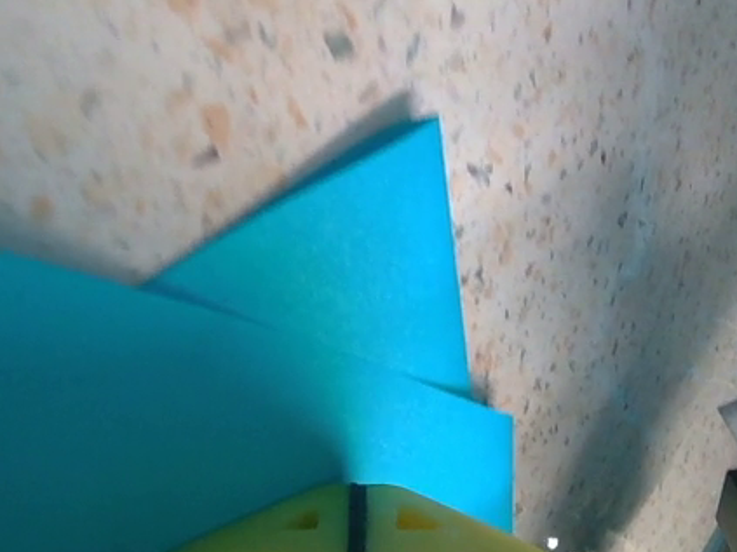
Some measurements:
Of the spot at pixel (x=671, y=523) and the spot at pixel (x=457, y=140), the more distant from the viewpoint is the spot at pixel (x=671, y=523).
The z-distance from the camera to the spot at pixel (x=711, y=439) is 283 millimeters.
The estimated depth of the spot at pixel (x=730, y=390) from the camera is 285 millimeters.
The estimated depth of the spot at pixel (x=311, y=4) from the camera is 68 millimeters.
